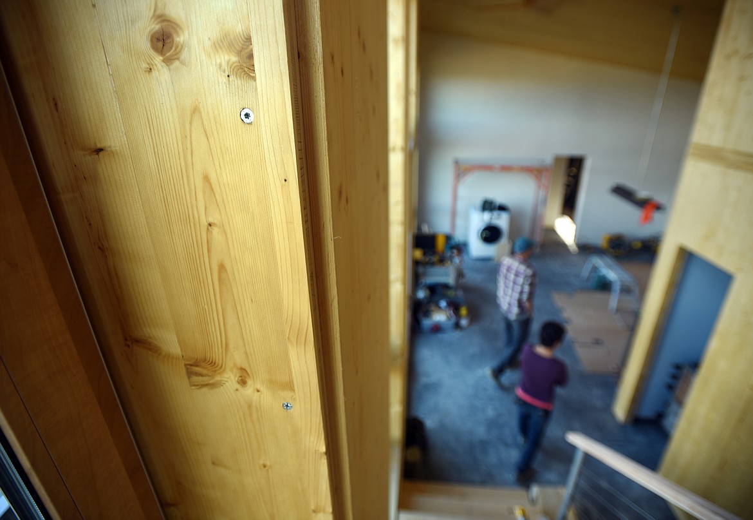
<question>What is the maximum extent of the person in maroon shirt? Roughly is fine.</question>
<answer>It measures roughly 1.5 metres.</answer>
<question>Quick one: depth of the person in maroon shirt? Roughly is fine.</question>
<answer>The depth is 4.3 metres.</answer>
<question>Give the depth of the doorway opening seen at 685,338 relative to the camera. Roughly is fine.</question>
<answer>That's 4.8 metres.</answer>
